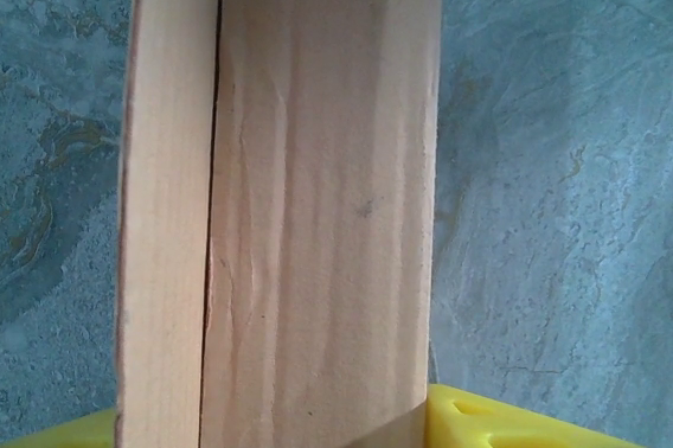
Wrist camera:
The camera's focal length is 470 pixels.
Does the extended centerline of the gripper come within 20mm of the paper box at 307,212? No.
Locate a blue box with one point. Blue box not visible.
